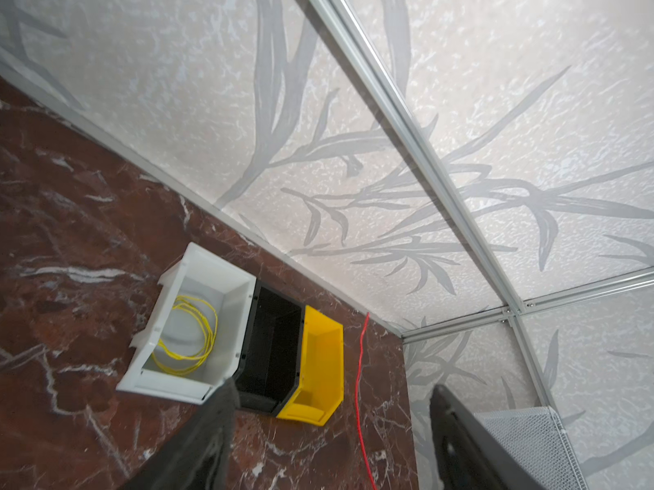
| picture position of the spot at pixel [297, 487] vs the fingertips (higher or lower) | lower |
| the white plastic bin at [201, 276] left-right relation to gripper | left |
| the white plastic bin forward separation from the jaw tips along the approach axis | 32.8cm |
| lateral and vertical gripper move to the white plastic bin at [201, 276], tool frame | 21.3cm left / 16.3cm down |
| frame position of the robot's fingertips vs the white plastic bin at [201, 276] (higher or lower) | lower |
